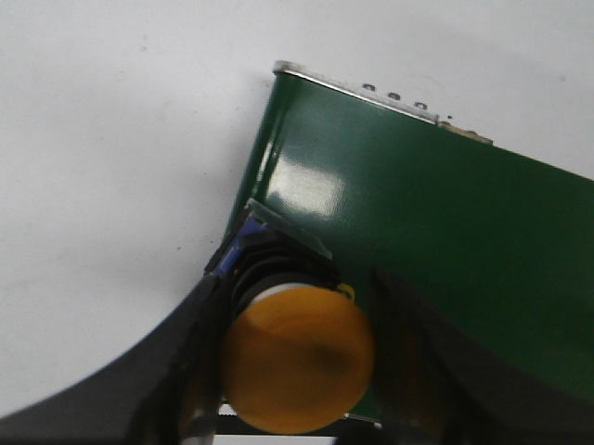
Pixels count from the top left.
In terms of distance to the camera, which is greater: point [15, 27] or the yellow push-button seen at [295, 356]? point [15, 27]
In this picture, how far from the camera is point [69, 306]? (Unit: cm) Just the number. 26.8
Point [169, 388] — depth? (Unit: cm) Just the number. 7.0
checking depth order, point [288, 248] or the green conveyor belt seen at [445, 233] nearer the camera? point [288, 248]
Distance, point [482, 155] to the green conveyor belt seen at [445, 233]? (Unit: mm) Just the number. 42
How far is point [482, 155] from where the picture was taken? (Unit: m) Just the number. 0.227
